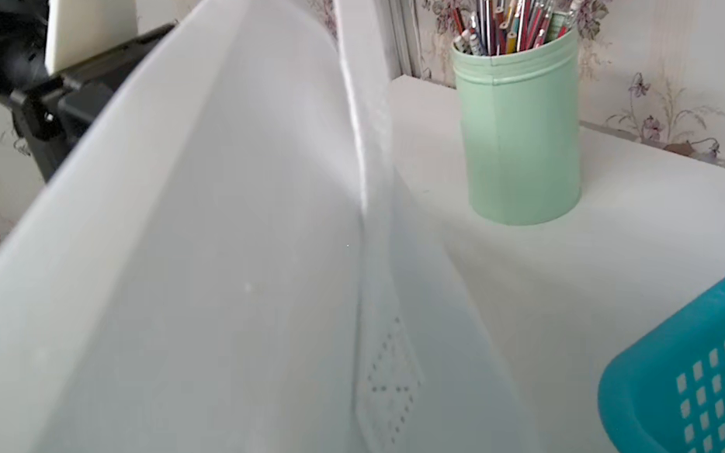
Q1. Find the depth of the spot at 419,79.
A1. about 33.1 in

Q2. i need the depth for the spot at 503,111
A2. about 17.4 in

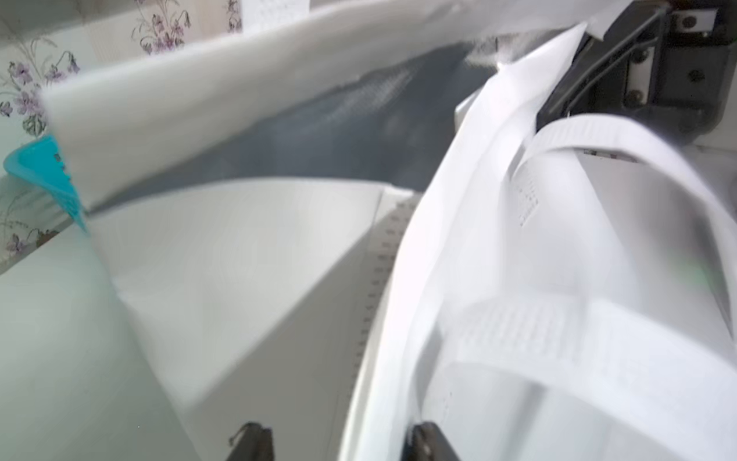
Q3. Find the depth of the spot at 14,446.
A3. about 10.9 in

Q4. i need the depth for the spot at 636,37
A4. about 8.0 in

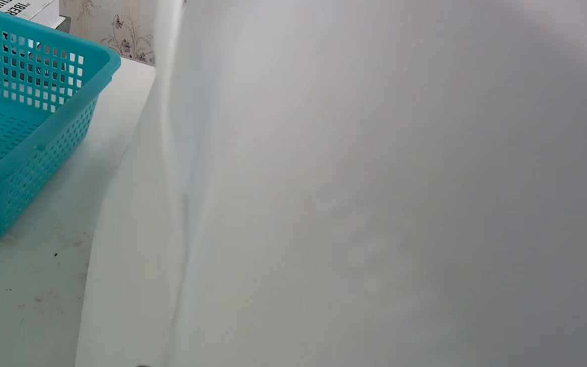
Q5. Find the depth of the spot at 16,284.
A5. about 9.4 in

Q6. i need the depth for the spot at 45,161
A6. about 11.0 in

